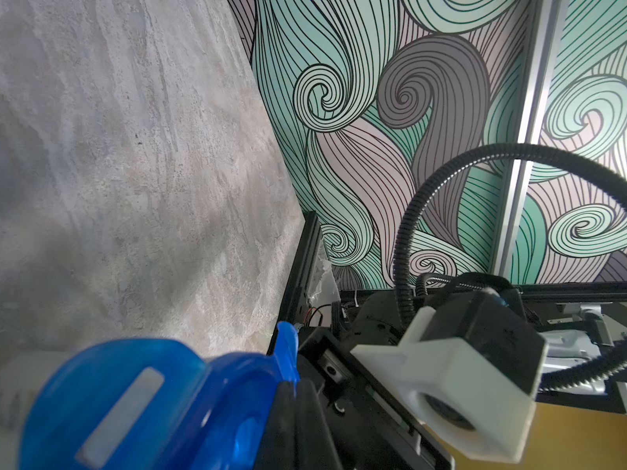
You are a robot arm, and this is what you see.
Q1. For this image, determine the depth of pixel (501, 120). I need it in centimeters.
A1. It's roughly 50.5 cm from the lens.

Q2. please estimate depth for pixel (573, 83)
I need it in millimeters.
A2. About 458 mm.

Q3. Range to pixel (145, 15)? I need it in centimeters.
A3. Its depth is about 20.9 cm.

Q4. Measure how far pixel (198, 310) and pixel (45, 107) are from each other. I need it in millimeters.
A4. Around 175 mm, point to point.

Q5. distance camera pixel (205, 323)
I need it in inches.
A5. I'd say 9.7 in.

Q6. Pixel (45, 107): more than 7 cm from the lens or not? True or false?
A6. True.

